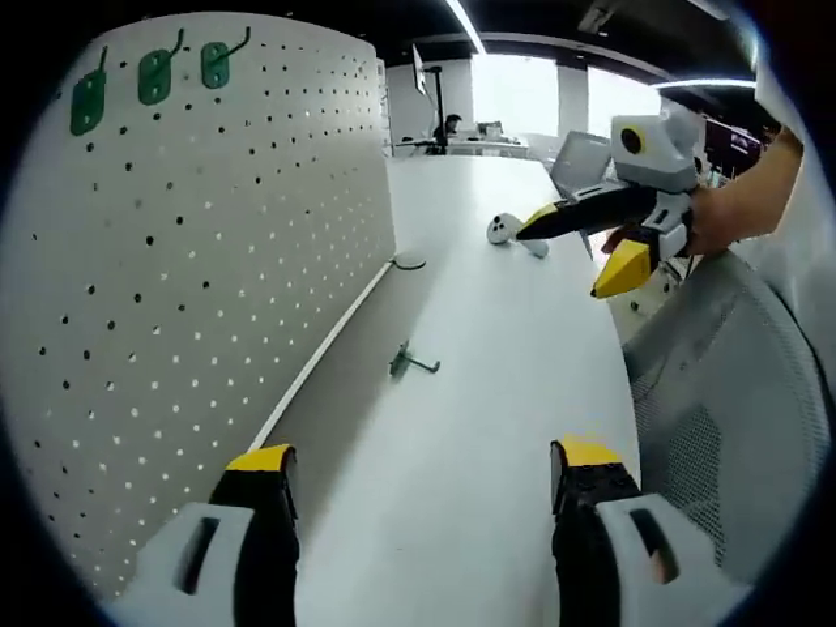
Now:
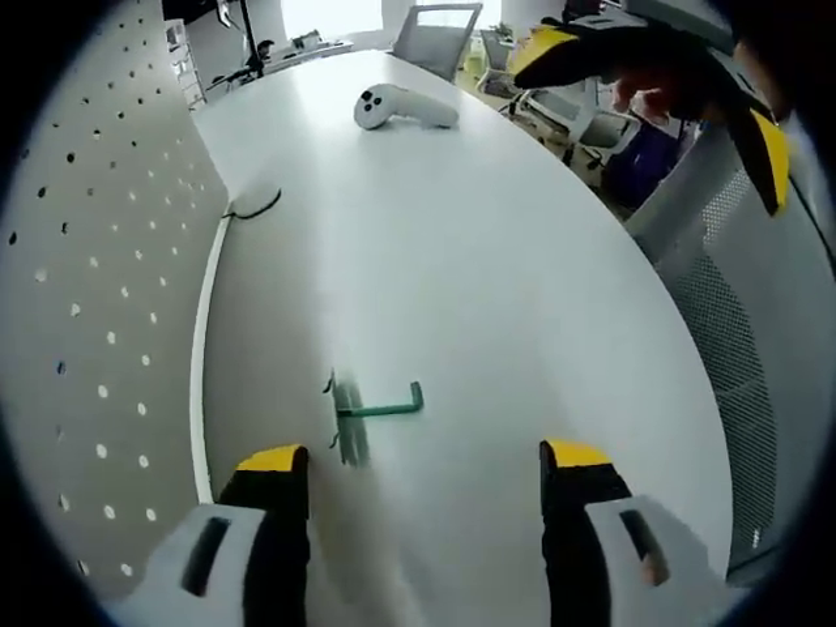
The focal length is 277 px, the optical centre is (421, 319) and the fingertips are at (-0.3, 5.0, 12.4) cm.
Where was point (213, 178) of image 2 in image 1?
[388, 219]
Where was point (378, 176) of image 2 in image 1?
[482, 276]
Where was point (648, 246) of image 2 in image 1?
[635, 361]
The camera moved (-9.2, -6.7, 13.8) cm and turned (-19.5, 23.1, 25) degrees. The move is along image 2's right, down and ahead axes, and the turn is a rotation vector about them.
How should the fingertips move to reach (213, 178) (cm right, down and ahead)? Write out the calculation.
Same point in image 1: (388, 219)
Lens distortion: too large to triangulate
Estimated depth ≈ 17.6 cm
Right of the camera ≈ -19.2 cm
Down from the camera ≈ -13.0 cm
Offset = (right, down, depth) - fingertips = (-19.2, -13.0, 17.6) - (-0.3, 5.0, 12.4) = (-18.9, -18.0, 5.2) cm
Would the fingertips close on that exact spot? no
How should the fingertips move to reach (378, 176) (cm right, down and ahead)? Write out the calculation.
Same point in image 1: (482, 276)
Lens distortion: too large to triangulate
Estimated depth ≈ 22.2 cm
Right of the camera ≈ -3.9 cm
Down from the camera ≈ -12.7 cm
Offset = (right, down, depth) - fingertips = (-3.9, -12.7, 22.2) - (-0.3, 5.0, 12.4) = (-3.6, -17.7, 9.8) cm
Would the fingertips close on that exact spot? no
